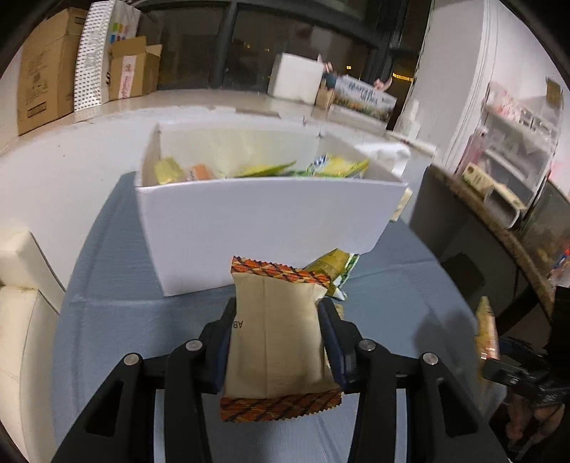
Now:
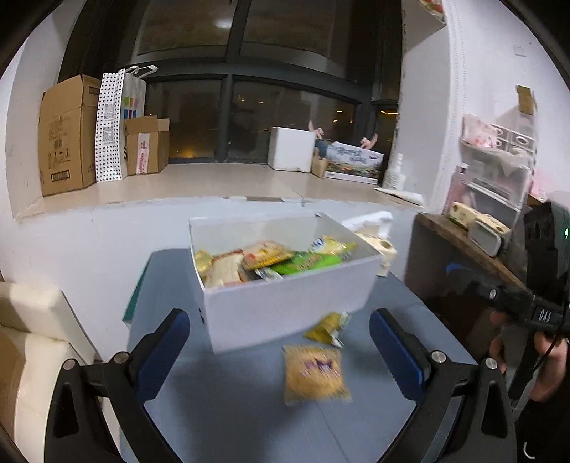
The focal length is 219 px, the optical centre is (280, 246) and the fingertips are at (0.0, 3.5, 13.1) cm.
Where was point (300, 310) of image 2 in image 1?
[289, 234]
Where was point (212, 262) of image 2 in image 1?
[180, 173]
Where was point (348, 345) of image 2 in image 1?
[354, 299]
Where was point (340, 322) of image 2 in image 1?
[346, 266]
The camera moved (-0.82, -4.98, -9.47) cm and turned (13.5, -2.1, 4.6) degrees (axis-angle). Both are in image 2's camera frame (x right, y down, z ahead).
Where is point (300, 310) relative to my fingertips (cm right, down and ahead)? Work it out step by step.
Match in image 1: (289, 234)
Lens distortion: small
Corrected for the turn = (289, 234) rotated by (-13.5, 2.1, -4.6) degrees = (298, 285)
Disparity in y = 285 − 310 = -25 px
Pixels from centre = 285 − 246 = 39 px
Depth = (focal length × move down − pixels from centre × move ahead) / disparity = (219 × (-4.98) − 39 × (-9.47)) / (-25) = (-1090.62 − (-369.33)) / (-25) = -721.29 / (-25) = 28.9 cm
Right of the camera ≈ 2.6 cm
Down from the camera ≈ 8.6 cm
From the fingertips = (right, down, depth) − fingertips = (2.6, 8.6, 28.9) − (0.0, 3.5, 13.1) = (2.6, 5.1, 15.8) cm
Would closing now pinch that exact spot? no
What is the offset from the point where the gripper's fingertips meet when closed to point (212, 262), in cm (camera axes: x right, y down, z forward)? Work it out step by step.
Match in image 1: (180, 173)
Lens distortion: too large to triangulate
Depth ≈ 34.2 cm
Right of the camera ≈ -11.1 cm
Down from the camera ≈ 2.5 cm
From the fingertips = (right, down, depth) − fingertips = (-11.1, 2.5, 34.2) − (0.0, 3.5, 13.1) = (-11.1, -1.0, 21.1) cm
Would closing now pinch that exact spot? no
